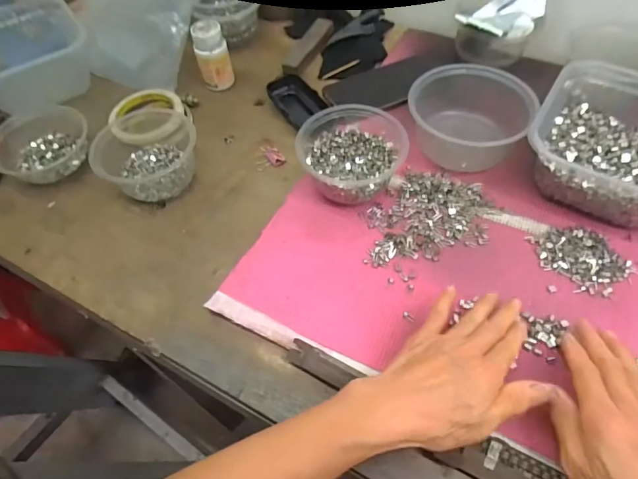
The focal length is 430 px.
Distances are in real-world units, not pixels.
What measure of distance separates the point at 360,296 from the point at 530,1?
43.1 centimetres

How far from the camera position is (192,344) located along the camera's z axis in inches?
16.15

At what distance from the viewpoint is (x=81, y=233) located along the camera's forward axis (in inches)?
19.40

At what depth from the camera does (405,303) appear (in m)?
0.409

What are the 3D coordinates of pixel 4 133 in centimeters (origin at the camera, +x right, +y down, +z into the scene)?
(-40.2, -13.5, 55.0)

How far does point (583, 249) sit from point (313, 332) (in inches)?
10.95

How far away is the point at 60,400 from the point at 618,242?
997 millimetres

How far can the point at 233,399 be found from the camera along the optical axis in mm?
381

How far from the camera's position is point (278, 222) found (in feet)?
1.528

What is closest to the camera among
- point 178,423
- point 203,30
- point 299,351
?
point 299,351

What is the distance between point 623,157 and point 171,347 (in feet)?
1.710

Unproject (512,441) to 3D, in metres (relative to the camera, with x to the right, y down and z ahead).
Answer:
(0.153, 0.160, 0.341)

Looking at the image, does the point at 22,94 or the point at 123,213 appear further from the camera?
the point at 22,94

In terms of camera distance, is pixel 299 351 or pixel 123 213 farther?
pixel 123 213

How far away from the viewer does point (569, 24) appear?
0.599 m

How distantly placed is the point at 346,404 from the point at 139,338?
22.2 cm

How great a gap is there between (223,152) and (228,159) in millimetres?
14

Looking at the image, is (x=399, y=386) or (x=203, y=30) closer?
(x=399, y=386)

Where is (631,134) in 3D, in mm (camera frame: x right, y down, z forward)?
(353, -119, 487)

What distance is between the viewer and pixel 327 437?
288mm

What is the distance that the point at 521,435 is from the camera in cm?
34.6

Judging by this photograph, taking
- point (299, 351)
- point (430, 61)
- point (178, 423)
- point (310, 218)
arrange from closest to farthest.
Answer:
point (299, 351) < point (310, 218) < point (430, 61) < point (178, 423)

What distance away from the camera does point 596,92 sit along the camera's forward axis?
0.548 metres
